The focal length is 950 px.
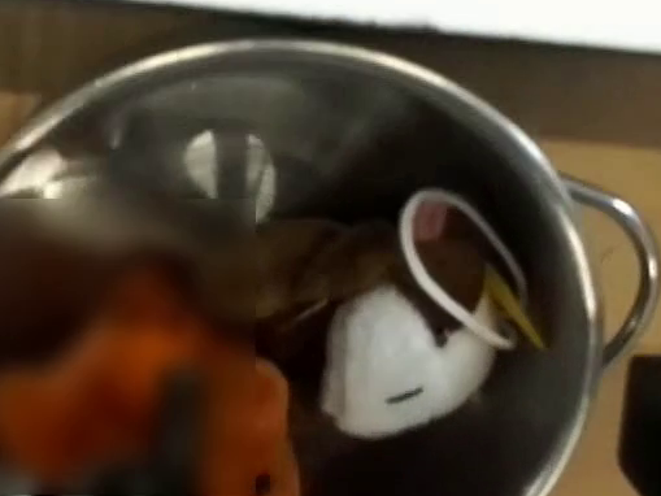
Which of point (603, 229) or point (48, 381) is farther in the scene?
point (603, 229)

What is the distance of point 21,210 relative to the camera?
181 millimetres

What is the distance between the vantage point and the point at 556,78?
0.212m

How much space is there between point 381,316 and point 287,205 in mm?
32

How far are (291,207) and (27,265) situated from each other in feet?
0.178

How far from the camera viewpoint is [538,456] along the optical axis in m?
0.193

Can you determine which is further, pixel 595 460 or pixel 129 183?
pixel 595 460

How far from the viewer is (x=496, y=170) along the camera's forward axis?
0.187m

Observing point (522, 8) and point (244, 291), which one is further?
point (244, 291)

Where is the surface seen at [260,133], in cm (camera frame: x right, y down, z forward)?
(-1.4, -2.3, 19.1)

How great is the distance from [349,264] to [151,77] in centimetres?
5.3

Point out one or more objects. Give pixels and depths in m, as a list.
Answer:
- orange toy (243,449): 0.176 m
- white toy (394,372): 0.185 m

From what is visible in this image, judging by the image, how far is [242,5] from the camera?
5.08 inches

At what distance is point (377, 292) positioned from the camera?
18.6cm

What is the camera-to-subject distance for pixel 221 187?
0.194 m

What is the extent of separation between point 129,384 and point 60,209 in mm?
39

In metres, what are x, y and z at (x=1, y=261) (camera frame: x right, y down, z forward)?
(-0.063, 0.003, 0.180)

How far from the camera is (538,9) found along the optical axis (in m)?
0.137
